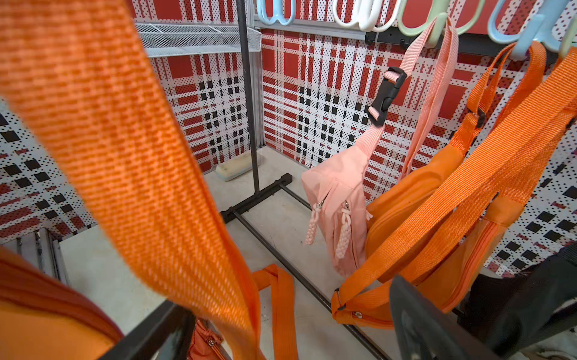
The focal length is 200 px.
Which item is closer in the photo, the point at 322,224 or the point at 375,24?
the point at 322,224

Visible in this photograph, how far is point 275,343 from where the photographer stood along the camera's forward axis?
36.8 centimetres

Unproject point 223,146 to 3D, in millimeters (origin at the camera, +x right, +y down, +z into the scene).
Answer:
(-288, -123, 869)

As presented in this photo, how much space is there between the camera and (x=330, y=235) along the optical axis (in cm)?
32.4

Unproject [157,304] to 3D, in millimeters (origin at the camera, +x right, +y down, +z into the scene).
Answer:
(-274, 245, 415)

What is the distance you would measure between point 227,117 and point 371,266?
0.746 meters

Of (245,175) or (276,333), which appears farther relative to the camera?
(245,175)

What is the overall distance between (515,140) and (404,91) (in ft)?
1.312

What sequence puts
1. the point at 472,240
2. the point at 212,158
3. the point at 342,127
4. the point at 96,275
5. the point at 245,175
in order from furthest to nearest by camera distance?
the point at 212,158 → the point at 245,175 → the point at 342,127 → the point at 96,275 → the point at 472,240

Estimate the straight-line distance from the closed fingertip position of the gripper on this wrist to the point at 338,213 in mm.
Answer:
226

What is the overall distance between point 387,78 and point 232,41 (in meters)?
0.591

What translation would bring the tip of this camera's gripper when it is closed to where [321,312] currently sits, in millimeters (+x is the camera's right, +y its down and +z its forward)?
(63, 212, 326)

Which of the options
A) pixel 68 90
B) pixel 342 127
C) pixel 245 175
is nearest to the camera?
pixel 68 90

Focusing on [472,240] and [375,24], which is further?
[375,24]

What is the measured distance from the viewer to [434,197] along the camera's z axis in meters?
0.237

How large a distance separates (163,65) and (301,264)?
2.128 ft

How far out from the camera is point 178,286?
6.2 centimetres

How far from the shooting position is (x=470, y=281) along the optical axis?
280 mm

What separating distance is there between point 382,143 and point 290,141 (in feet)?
1.291

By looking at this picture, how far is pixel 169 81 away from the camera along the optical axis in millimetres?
617

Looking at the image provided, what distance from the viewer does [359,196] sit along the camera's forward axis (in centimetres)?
30.4

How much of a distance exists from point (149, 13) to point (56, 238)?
0.614m

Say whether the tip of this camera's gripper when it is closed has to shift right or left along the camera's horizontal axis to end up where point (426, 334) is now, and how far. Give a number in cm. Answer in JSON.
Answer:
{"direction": "right", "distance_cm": 4.5}

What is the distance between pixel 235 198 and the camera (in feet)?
2.205

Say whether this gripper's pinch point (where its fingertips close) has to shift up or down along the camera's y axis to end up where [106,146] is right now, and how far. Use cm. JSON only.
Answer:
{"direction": "up", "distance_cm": 5.7}

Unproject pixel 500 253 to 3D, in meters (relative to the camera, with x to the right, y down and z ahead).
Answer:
(0.547, 0.186, 0.526)

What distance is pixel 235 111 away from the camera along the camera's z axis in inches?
33.05
